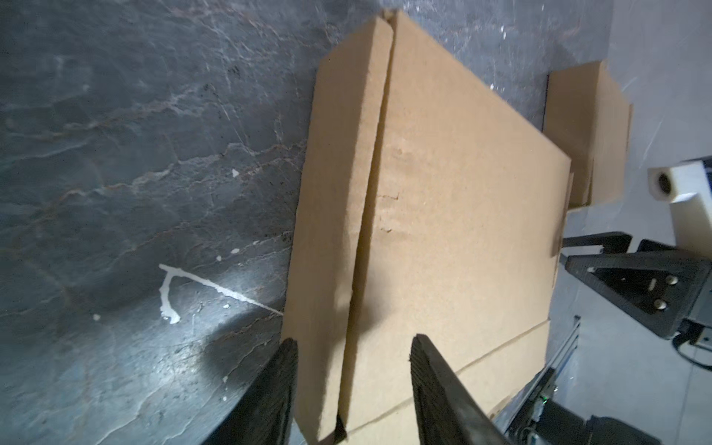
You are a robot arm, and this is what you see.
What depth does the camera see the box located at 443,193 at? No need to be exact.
0.12 meters

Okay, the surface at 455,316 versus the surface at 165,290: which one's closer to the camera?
the surface at 165,290

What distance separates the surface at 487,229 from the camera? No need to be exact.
0.15 meters

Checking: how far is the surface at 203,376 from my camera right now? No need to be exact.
0.12 meters

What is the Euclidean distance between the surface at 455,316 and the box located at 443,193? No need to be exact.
0.07 meters

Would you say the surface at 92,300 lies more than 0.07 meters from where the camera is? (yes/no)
yes

